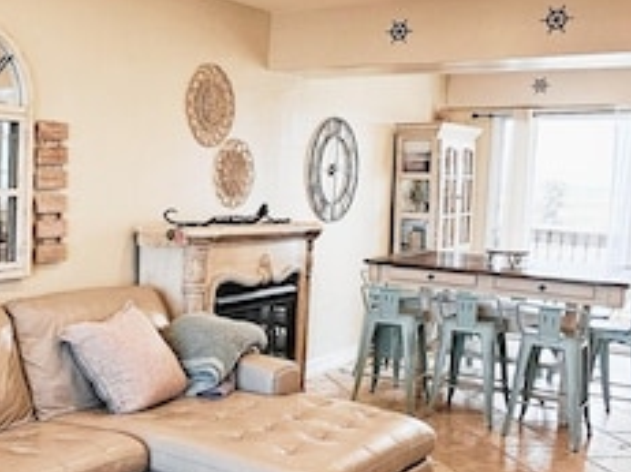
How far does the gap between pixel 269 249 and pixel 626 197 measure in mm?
4144

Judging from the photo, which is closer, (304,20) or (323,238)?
(304,20)

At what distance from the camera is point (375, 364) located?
588 centimetres

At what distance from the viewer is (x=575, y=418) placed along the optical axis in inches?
201

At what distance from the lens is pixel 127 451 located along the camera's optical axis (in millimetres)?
2993

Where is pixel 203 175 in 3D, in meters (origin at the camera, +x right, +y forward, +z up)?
(-0.67, 4.99, 0.35)

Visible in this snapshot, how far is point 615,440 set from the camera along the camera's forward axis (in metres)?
5.35

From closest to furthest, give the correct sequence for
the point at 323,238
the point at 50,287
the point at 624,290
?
the point at 50,287, the point at 624,290, the point at 323,238

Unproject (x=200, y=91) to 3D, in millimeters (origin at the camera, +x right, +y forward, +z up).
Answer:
(-667, 4881, 825)

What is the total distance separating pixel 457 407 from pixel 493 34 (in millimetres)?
2369

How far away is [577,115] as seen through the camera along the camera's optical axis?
26.4 ft

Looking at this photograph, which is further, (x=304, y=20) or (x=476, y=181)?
(x=476, y=181)

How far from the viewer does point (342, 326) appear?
6.88 meters

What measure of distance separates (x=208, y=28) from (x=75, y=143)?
1307mm

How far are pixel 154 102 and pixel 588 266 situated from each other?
4.85m

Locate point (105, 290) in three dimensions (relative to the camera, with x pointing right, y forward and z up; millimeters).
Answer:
(-988, 3925, -256)

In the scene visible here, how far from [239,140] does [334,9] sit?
0.95m

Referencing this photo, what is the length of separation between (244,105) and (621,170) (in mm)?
3973

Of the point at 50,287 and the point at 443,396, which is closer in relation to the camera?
the point at 50,287

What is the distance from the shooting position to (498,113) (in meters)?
8.21

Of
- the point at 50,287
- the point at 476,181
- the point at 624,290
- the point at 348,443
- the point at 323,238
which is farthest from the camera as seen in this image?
the point at 476,181

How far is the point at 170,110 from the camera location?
4663mm

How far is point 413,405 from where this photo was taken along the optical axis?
564cm
